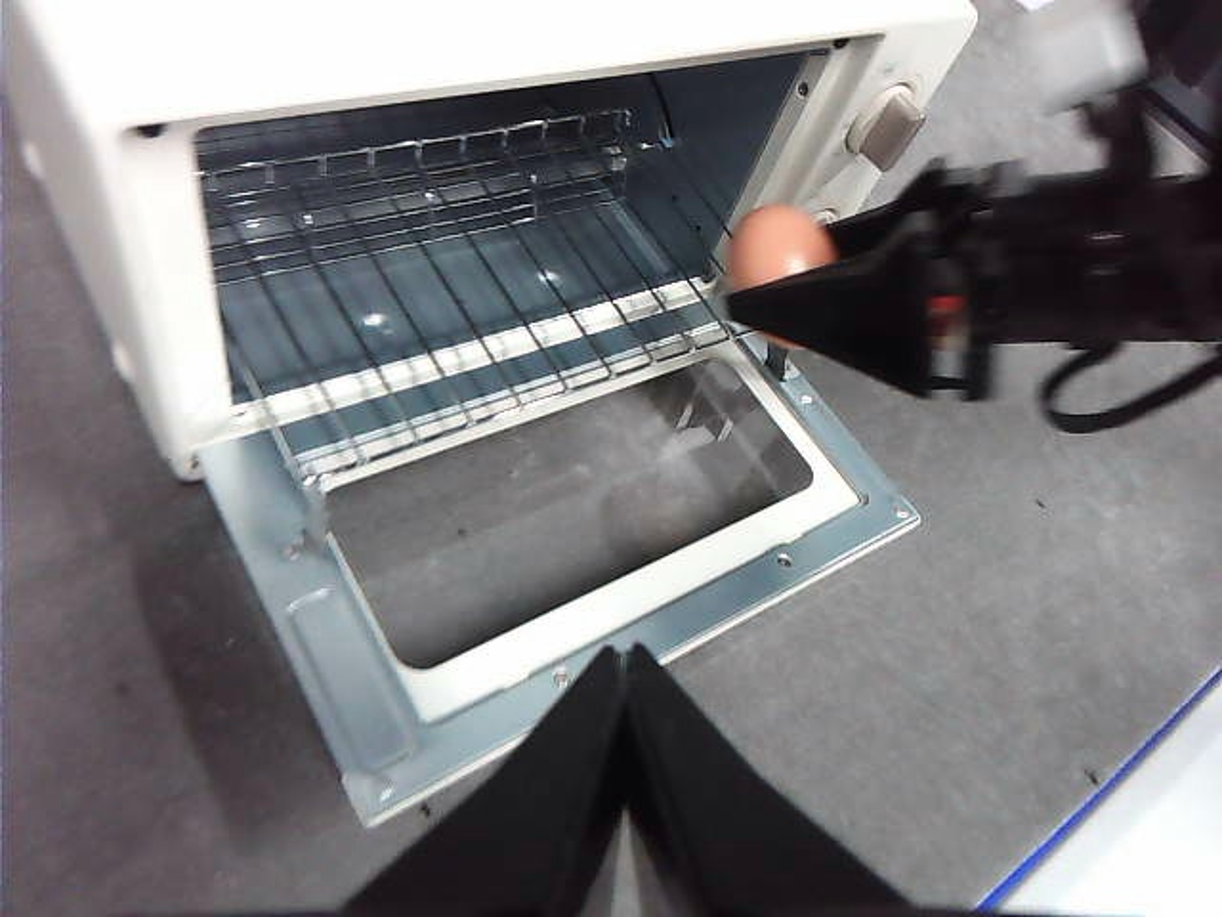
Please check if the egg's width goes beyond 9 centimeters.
no
